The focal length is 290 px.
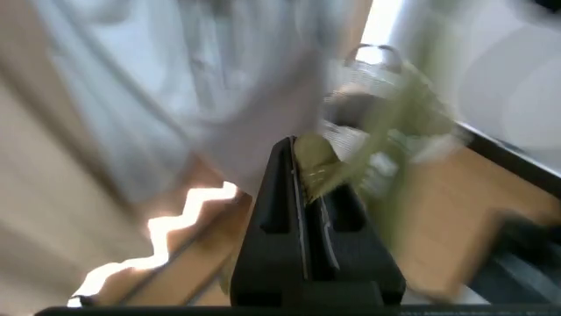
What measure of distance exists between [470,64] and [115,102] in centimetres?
133.3

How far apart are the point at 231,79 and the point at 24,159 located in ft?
1.304

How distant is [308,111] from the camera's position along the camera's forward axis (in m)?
0.575

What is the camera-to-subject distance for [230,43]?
1.526ft

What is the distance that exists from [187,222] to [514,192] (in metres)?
1.412

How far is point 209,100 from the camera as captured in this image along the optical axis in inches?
21.61

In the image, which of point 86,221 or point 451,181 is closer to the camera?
point 86,221

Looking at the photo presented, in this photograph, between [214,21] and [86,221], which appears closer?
[214,21]

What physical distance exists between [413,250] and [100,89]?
3.660 feet

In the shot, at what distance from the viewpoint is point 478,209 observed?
1.197 metres

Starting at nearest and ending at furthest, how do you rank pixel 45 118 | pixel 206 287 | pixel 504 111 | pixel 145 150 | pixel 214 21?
pixel 214 21
pixel 45 118
pixel 145 150
pixel 206 287
pixel 504 111

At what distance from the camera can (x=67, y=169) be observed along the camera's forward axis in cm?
57.0

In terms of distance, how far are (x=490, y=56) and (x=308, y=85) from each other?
1027 mm

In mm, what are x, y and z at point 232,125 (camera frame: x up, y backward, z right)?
(64, -601, -92)

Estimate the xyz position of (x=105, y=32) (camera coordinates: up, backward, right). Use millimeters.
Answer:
(185, -429, -256)

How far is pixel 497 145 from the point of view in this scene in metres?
1.305

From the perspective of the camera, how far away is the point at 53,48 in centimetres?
47.8

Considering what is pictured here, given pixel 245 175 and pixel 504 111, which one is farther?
pixel 504 111

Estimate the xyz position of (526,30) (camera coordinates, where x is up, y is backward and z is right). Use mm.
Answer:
(441, -1008, 883)

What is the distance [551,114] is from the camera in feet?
3.569

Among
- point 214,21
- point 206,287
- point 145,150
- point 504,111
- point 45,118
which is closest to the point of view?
point 214,21

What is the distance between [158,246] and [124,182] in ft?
1.284

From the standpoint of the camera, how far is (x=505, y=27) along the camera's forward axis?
3.445 feet
